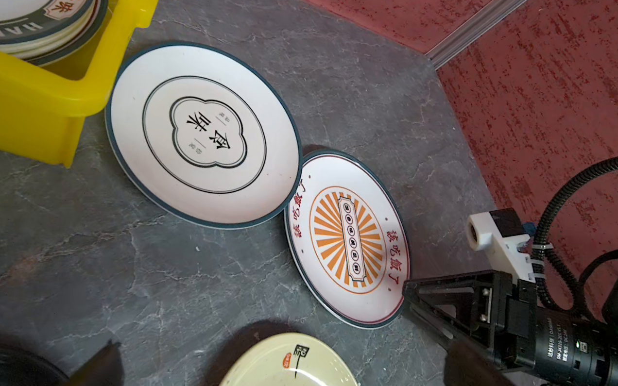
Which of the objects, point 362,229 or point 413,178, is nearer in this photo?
point 362,229

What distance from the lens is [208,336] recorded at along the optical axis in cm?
24.2

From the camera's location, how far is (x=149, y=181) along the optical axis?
23.6cm

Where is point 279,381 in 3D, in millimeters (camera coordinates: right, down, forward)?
(-24, 136, 261)

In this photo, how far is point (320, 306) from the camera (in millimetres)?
317

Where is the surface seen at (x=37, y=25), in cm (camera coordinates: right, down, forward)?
(-18.4, -10.6, 20.2)

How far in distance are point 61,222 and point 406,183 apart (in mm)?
421

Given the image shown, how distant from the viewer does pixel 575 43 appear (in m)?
0.634

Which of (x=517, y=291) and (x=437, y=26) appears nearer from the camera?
(x=517, y=291)

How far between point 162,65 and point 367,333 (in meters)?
0.312

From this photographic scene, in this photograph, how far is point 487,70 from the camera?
0.745m

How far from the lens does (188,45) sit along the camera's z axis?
1.000ft

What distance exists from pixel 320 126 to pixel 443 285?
0.716 feet

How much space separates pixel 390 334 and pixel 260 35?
14.32 inches

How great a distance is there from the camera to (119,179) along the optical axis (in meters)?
0.240

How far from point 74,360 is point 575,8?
876 millimetres

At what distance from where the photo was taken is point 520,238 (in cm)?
33.6

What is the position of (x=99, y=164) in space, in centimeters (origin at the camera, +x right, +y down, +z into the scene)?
(-15.8, -2.0, 23.3)

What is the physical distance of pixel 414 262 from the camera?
1.430 feet

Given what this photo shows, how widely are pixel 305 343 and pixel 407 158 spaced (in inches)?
13.32

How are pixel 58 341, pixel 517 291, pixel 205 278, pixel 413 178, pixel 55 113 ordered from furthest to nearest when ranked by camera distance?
pixel 413 178
pixel 517 291
pixel 205 278
pixel 58 341
pixel 55 113

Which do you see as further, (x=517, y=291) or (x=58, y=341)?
(x=517, y=291)

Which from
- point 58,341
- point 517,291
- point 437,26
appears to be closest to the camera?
point 58,341
